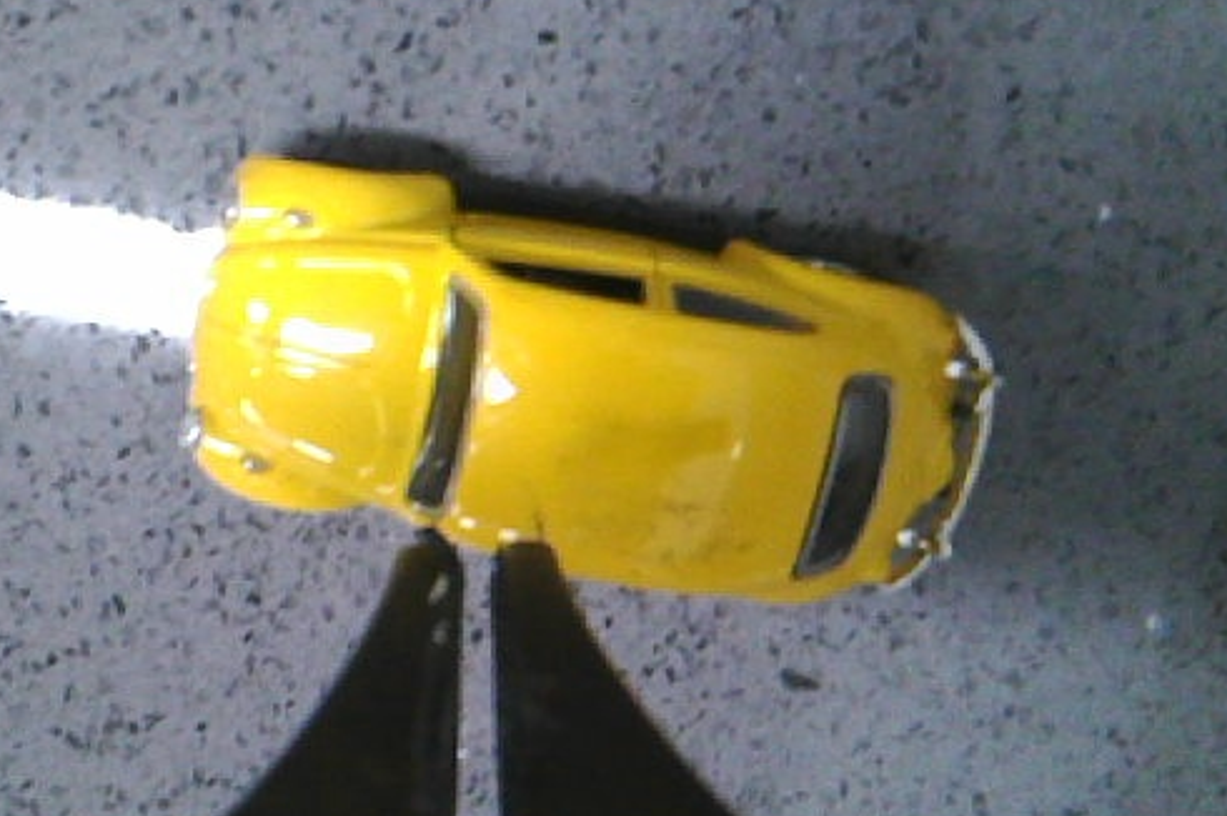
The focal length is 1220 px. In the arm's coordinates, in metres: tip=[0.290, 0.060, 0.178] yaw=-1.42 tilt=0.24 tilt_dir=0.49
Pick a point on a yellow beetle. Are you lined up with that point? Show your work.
Yellow beetle: pixel (754, 421)
Going straight down, the gripper lands at: (485, 520)
Error right in the picture ≈ 0.033 m
Error up in the picture ≈ 0.012 m
Picture right, in the arm's axes = (cos(yaw), sin(yaw)) = (cos(-1.42), sin(-1.42)) = (0.150, -0.989)
Picture up, in the arm's axes = (-sin(yaw), cos(yaw)) = (0.989, 0.150)
Move = error right × picture right + error up × picture up = 0.033 × (0.150, -0.989) + 0.012 × (0.989, 0.150) = (0.017, -0.031) m
New position = tip + move = (0.290, 0.060) + (0.017, -0.031) = (0.307, 0.029) m
Length of the move = √(0.017² + (-0.031)²) = 0.035 m
Lined up (within 0.02 m)? 0.035 ≥ 0.02, so no
